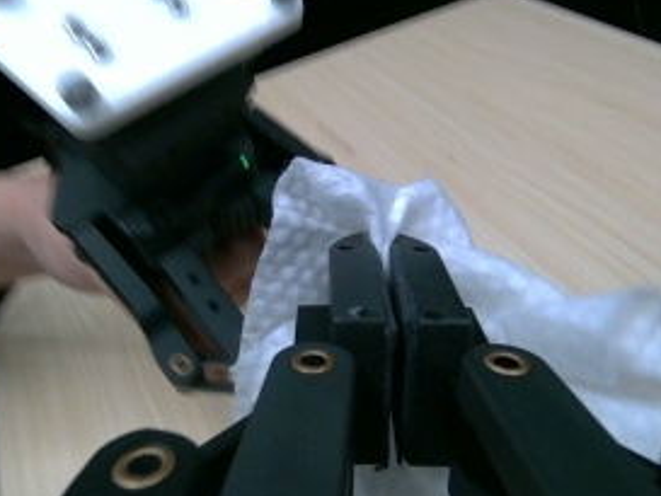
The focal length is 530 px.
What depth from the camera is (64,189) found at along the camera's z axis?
6.12 inches

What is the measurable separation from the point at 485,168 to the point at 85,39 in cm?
32.2

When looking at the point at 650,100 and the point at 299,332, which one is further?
the point at 650,100

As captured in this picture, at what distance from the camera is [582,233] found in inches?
13.09

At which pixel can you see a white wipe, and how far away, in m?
(553,320), 0.094 m

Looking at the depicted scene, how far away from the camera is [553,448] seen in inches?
2.09

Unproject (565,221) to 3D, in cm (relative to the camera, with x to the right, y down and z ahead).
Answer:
(15.2, -1.7, 34.2)

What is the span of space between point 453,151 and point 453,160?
0.039 feet

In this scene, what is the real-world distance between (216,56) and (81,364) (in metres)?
0.251

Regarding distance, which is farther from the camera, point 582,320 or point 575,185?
point 575,185

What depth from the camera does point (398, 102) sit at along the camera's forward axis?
0.465 meters

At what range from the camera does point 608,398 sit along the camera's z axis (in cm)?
9.3

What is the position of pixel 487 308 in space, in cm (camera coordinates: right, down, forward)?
(3.1, 1.2, 10.4)

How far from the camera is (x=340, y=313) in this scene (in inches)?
2.97

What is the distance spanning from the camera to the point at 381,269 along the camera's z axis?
0.092 meters

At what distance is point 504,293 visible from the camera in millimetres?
104

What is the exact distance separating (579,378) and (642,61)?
0.476 m

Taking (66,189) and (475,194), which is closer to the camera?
(66,189)
